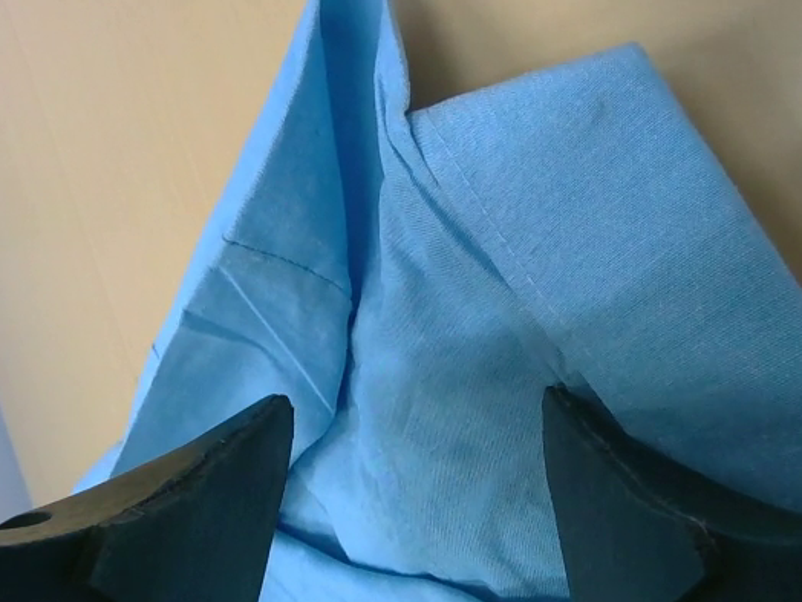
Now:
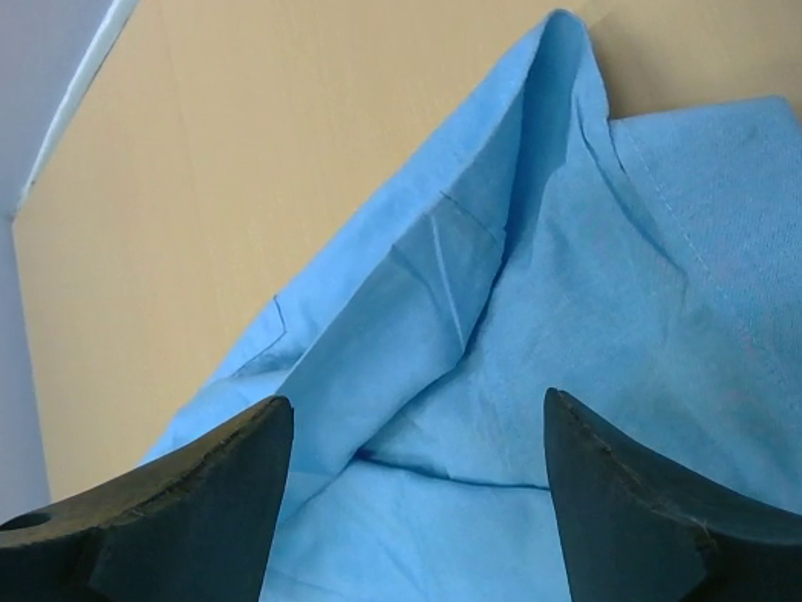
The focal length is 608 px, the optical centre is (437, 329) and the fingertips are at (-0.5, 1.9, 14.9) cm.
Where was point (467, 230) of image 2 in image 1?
[280, 277]
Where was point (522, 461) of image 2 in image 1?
[413, 550]
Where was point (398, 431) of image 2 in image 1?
[297, 496]
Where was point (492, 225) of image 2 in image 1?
[317, 264]
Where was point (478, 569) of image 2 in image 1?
out of view
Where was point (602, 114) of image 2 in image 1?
[400, 105]
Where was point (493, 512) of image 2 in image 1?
out of view
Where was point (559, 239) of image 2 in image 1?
[410, 270]
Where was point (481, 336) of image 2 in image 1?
[353, 390]
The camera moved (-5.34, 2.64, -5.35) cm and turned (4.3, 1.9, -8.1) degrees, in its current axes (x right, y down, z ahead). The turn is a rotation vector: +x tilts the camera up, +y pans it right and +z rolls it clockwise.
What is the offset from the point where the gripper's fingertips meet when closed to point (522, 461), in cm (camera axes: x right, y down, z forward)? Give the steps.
In image 1: (413, 550)
Lens distortion: small
With the camera's turn undone = (413, 550) rotated by (-4.3, -1.9, 8.1) degrees = (357, 596)
Disparity in x = 357 − 522 = -165 px
Pixels from centre = 357 − 437 = -80 px
Depth = (focal length × move right − pixels from centre × move ahead) / disparity = (608 × (-5.34) − (-80) × (-5.35)) / (-165) = (-3246.72 − 428) / (-165) = -3674.72 / (-165) = 22.3 cm
Right of the camera = (x − centre x) × depth / focal length = (522 − 437) × 22.3 / 608 = 3.1 cm
Down from the camera = (y − centre y) × depth / focal length = (461 − 329) × 22.3 / 608 = 4.8 cm
Offset = (right, down, depth) − fingertips = (3.1, 4.8, 22.3) − (-0.5, 1.9, 14.9) = (3.6, 2.9, 7.4) cm
Is that point where the fingertips would close? no
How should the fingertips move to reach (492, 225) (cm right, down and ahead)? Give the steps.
In image 1: (317, 264)
Lens distortion: small
With the camera's turn undone = (317, 264) rotated by (-4.3, -1.9, 8.1) degrees = (304, 292)
Disparity in x = 304 − 492 = -188 px
Pixels from centre = 304 − 437 = -133 px
Depth = (focal length × move right − pixels from centre × move ahead) / disparity = (608 × (-5.34) − (-133) × (-5.35)) / (-188) = (-3246.72 − 711.55) / (-188) = -3958.27 / (-188) = 21.1 cm
Right of the camera = (x − centre x) × depth / focal length = (492 − 437) × 21.1 / 608 = 1.9 cm
Down from the camera = (y − centre y) × depth / focal length = (225 − 329) × 21.1 / 608 = -3.6 cm
Offset = (right, down, depth) − fingertips = (1.9, -3.6, 21.1) − (-0.5, 1.9, 14.9) = (2.4, -5.5, 6.2) cm
Is that point where the fingertips would close? no
